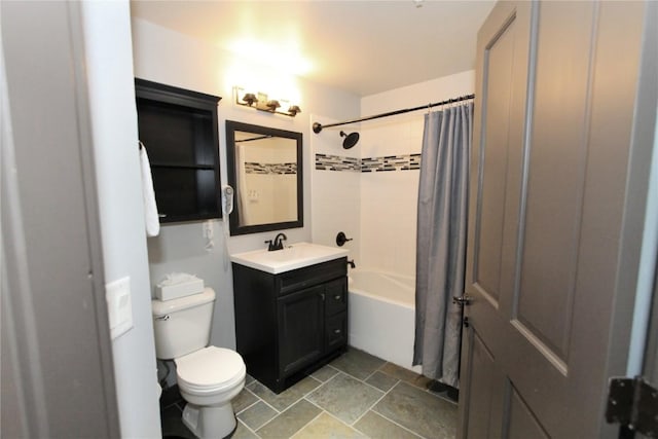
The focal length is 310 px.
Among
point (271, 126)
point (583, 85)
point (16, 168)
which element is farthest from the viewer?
point (271, 126)

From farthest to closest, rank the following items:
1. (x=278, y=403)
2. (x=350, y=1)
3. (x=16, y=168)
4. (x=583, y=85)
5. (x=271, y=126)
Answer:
(x=271, y=126)
(x=278, y=403)
(x=350, y=1)
(x=583, y=85)
(x=16, y=168)

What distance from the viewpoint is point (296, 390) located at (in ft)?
7.24

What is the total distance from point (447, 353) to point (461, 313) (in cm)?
33

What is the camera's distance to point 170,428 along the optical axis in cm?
188

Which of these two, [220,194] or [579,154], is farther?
[220,194]

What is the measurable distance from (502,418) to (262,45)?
2429 mm

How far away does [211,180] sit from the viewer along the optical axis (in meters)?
2.22

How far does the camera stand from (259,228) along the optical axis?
2.53 m

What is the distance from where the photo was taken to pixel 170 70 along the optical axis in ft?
6.46

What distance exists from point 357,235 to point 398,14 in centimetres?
221

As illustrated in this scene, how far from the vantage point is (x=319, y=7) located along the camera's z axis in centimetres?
169

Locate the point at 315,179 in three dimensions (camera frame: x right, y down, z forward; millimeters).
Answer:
(-134, -388, 2959)

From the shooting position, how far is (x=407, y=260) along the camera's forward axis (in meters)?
3.18

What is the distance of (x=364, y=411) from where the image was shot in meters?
1.99

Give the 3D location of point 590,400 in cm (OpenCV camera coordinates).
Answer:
(51, 36, 60)

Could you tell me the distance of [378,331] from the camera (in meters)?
2.60

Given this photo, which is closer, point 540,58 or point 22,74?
point 22,74

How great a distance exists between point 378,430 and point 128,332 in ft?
5.33

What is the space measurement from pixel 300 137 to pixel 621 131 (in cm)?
246

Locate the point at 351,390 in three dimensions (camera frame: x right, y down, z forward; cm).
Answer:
(16, 123, 221)

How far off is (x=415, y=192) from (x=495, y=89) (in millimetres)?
1995

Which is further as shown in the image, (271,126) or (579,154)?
(271,126)
